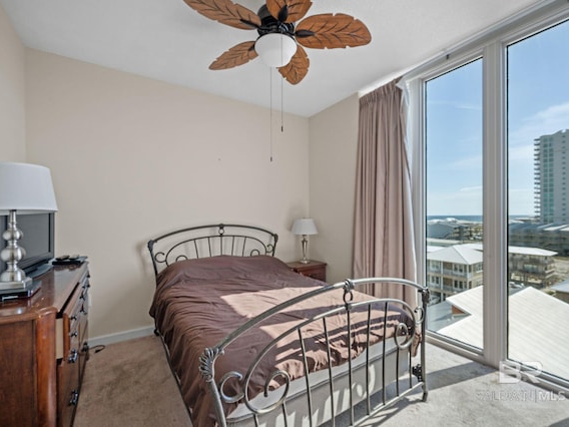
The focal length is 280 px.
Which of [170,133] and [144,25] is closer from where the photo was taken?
[144,25]

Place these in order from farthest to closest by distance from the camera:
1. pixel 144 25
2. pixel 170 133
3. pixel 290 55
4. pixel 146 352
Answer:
1. pixel 170 133
2. pixel 146 352
3. pixel 144 25
4. pixel 290 55

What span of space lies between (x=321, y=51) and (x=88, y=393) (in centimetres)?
330

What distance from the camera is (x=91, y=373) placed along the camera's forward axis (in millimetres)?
2238

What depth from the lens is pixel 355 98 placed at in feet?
11.1

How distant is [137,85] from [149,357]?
2717 mm

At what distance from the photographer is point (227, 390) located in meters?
1.20

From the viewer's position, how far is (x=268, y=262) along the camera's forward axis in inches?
127

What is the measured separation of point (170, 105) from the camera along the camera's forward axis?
3.09 metres

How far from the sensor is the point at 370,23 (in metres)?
2.12

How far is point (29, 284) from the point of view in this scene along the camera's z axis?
1.40 metres

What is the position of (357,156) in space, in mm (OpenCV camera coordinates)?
(863, -675, 3329)

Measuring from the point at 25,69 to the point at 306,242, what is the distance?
3466 millimetres

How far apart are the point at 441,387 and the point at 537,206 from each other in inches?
60.4

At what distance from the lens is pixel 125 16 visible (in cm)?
204

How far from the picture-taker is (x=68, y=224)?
258 cm

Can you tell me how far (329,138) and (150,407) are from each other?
11.1 feet

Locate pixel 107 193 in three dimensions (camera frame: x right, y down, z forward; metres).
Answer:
(-1.78, -0.20, 2.75)

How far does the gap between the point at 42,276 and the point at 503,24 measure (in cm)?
375

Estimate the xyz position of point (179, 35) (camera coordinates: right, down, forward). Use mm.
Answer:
(-860, -1457, 2255)

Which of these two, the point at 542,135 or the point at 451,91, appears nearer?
the point at 542,135

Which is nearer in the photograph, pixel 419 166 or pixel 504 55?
pixel 504 55

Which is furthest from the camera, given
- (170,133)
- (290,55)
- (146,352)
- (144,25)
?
(170,133)
